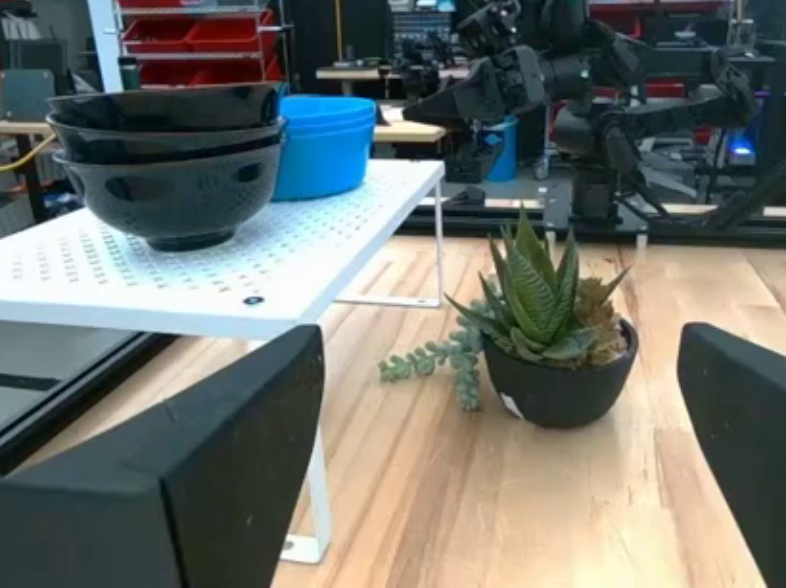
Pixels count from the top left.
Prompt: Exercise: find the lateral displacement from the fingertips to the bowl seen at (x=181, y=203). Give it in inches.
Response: left by 5.7 in

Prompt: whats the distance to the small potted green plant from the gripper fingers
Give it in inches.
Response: ~10.9 in

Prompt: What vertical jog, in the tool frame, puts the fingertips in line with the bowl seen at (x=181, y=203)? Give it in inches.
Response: down by 1.1 in

